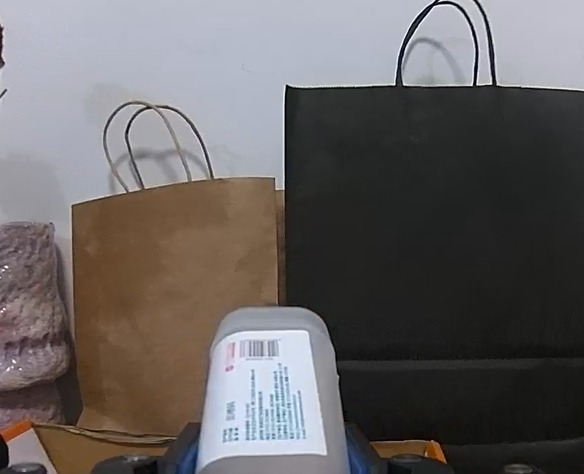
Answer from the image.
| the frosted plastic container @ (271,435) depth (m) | 0.107 |
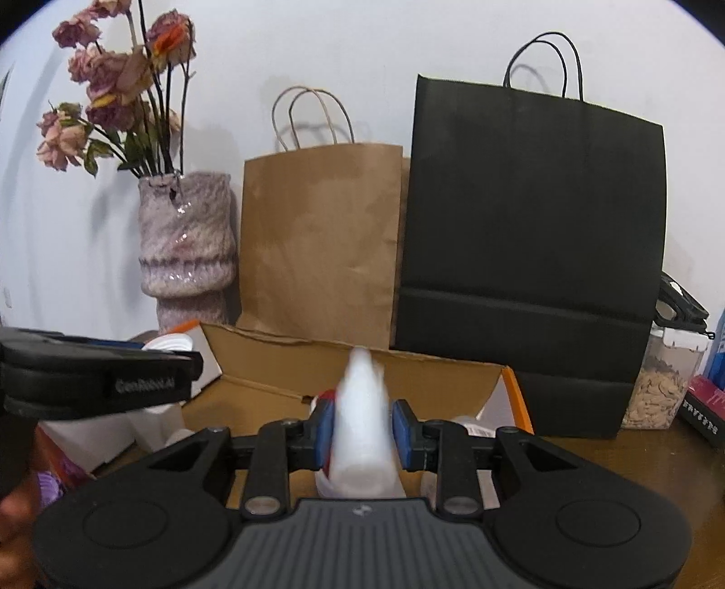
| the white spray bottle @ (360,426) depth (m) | 0.118 |
